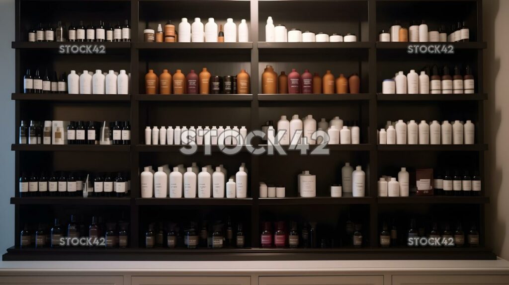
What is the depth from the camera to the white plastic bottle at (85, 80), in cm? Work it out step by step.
Edges: (85, 70), (85, 94)
Physical size parallel to the image plane ~ 17.4 cm
Apparent size = 94 - 70 = 24 px
Focal length ~ 380 px
Depth = focal length * physical size / apparent size = 380 * 17.4 / 24 = 275.5 cm
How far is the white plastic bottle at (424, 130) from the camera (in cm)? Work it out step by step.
Edges: (423, 120), (423, 144)
Physical size parallel to the image plane ~ 17.4 cm
Apparent size = 144 - 120 = 24 px
Depth = focal length * physical size / apparent size = 380 * 17.4 / 24 = 275.5 cm
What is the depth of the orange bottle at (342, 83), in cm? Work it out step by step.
Edges: (341, 73), (341, 94)
Physical size parallel to the image plane ~ 14.8 cm
Apparent size = 94 - 73 = 21 px
Depth = focal length * physical size / apparent size = 380 * 14.8 / 21 = 267.8 cm
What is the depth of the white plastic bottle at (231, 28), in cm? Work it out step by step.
Edges: (230, 18), (230, 42)
Physical size parallel to the image plane ~ 17.5 cm
Apparent size = 42 - 18 = 24 px
Depth = focal length * physical size / apparent size = 380 * 17.5 / 24 = 277.1 cm
